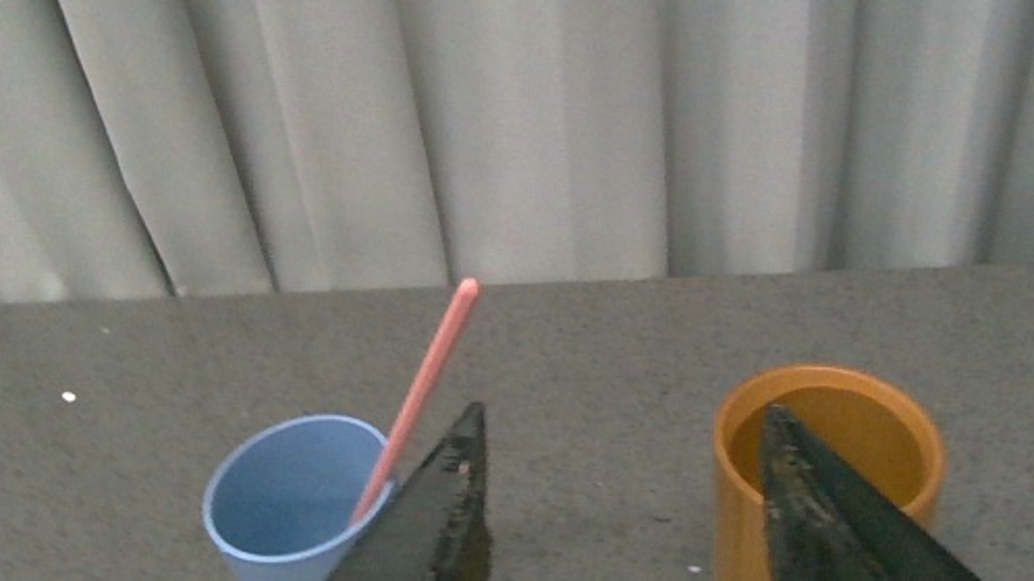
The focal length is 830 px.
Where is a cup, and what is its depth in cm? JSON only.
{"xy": [281, 496], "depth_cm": 37.8}
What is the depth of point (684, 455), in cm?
47.7
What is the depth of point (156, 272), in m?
0.66
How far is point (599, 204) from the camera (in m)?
0.60
